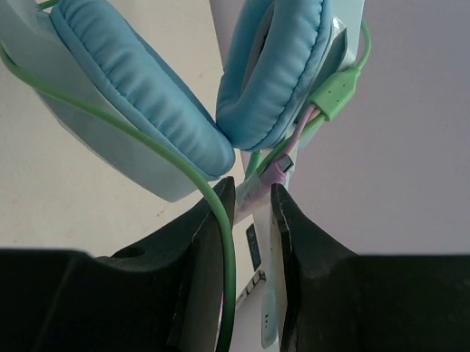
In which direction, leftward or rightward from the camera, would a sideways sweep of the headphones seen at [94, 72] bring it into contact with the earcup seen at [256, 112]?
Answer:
rightward
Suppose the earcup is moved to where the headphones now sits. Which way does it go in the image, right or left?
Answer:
left
